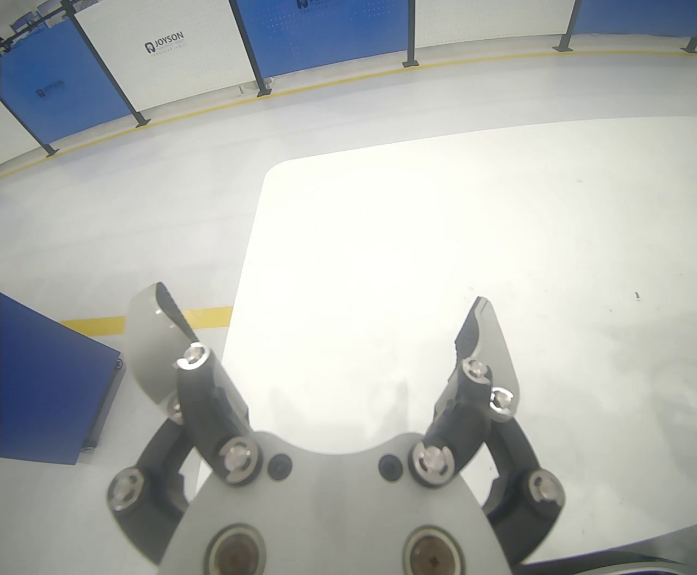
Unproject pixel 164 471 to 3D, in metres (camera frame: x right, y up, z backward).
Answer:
(-0.049, -0.052, -0.070)

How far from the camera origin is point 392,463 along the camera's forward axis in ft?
0.213

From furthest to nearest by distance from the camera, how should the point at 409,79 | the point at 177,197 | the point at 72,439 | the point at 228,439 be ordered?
the point at 409,79 → the point at 177,197 → the point at 72,439 → the point at 228,439

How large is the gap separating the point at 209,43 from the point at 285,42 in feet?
2.294

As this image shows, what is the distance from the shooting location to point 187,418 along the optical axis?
0.228ft

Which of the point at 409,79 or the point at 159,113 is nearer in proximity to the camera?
the point at 409,79

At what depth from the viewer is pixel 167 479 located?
0.230 ft

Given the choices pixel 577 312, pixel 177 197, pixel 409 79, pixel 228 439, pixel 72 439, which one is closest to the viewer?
pixel 228 439

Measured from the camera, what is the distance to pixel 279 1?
6.590 feet

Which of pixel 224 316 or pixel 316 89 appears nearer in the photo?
pixel 224 316

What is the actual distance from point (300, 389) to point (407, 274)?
18.8cm

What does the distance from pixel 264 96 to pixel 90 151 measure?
2.036m

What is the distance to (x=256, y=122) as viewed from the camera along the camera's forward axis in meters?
2.275

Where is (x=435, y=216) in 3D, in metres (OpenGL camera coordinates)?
(0.144, 0.104, -0.382)

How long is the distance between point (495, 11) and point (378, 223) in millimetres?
3112

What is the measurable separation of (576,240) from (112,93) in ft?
13.498

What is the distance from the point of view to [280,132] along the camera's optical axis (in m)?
2.085

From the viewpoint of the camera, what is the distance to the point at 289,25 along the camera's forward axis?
2.164 metres

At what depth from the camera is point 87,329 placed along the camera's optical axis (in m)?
1.347

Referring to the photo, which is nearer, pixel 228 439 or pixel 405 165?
pixel 228 439

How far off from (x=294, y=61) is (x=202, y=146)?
1.240 meters

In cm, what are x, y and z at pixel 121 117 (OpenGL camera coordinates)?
(-259.4, 202.8, -290.9)

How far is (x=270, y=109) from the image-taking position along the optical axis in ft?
7.777
